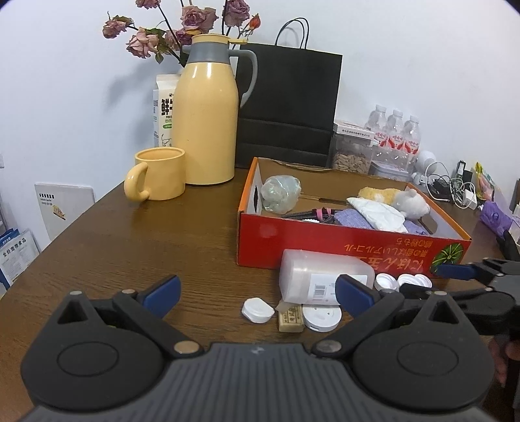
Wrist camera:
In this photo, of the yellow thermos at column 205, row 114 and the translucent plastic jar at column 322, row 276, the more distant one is the yellow thermos.
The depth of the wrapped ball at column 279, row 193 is 14.9 in.
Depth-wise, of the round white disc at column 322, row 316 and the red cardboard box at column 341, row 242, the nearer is the round white disc.
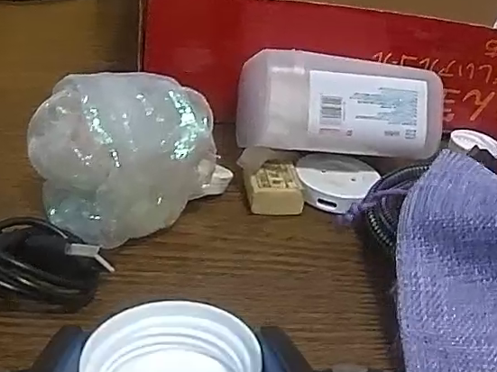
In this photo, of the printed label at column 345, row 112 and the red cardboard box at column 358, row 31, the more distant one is the red cardboard box.
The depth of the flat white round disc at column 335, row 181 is 11.2 in.
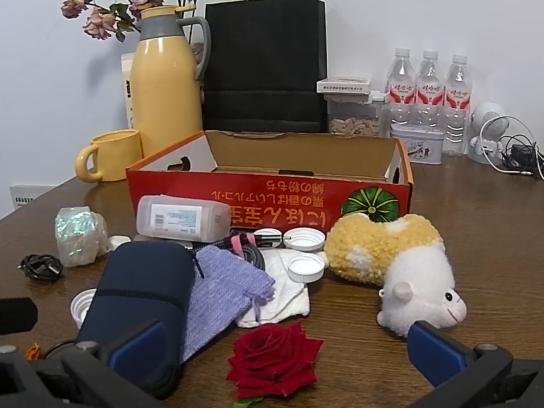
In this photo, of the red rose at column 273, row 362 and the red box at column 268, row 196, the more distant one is the red box.
